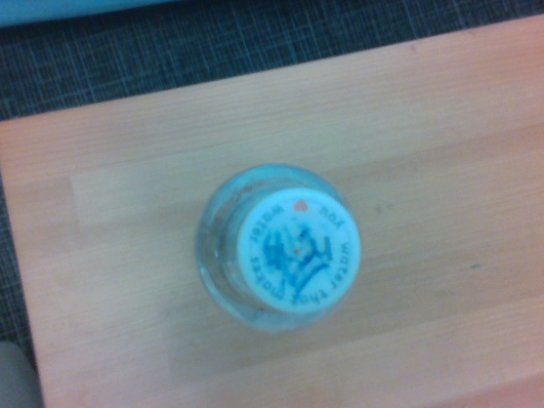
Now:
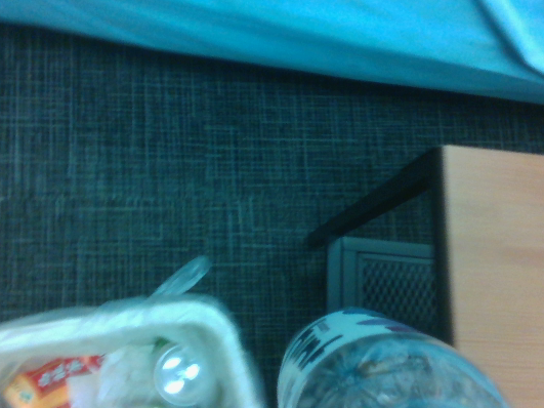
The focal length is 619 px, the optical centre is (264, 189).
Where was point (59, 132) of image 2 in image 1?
out of view
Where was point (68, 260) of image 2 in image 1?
out of view
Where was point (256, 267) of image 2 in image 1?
hidden
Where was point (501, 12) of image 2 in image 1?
out of view
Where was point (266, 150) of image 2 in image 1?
hidden
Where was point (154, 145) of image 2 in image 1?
out of view
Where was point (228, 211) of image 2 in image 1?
hidden
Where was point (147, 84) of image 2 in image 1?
out of view
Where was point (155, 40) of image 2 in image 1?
out of view
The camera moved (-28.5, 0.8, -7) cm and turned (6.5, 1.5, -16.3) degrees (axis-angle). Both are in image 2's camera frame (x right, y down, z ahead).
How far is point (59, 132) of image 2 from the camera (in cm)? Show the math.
Match in image 1: out of view, so can't triangulate
Depth ≈ 85.4 cm
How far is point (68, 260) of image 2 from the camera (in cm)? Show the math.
Match in image 1: out of view, so can't triangulate
Depth ≈ 81.9 cm
